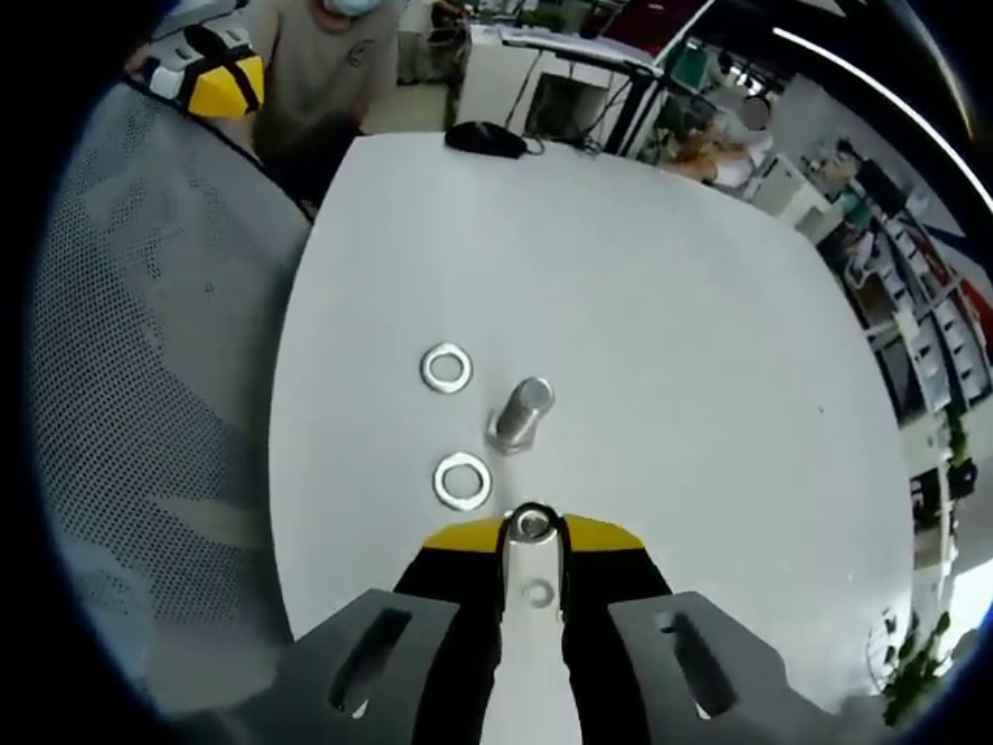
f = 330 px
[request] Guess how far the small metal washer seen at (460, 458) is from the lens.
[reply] 196 millimeters
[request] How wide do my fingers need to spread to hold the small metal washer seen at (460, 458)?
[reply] 36 millimeters
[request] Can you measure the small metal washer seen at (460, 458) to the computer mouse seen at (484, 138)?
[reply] 396 millimeters
